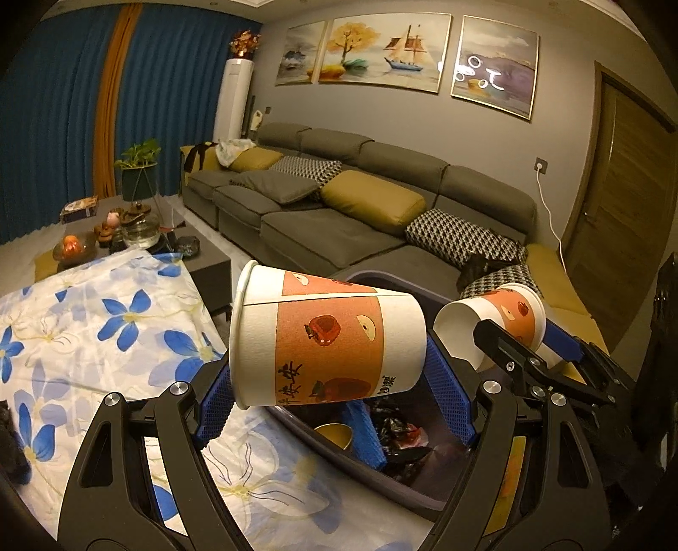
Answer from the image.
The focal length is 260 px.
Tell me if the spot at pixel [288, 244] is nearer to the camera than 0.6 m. No
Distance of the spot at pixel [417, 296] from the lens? 0.32 m
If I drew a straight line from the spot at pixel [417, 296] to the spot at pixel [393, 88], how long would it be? 2.01 m
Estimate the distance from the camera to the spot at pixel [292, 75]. 2.17 m
